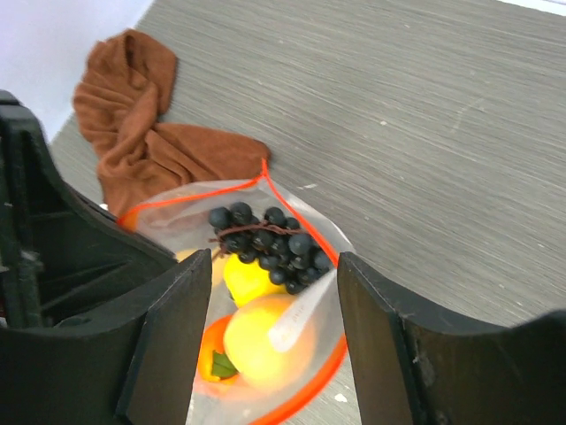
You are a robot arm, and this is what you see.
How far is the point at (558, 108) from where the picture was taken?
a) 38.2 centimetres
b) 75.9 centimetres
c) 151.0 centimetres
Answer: a
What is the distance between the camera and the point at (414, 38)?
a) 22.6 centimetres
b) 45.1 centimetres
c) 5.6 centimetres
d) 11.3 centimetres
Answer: b
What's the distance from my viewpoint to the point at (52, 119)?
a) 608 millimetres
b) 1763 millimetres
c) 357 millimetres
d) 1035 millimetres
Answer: a
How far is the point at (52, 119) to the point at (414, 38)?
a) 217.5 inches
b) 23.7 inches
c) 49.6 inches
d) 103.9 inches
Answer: b
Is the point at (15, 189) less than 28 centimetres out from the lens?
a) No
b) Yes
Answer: b
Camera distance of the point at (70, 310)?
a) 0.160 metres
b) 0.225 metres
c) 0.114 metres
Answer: a
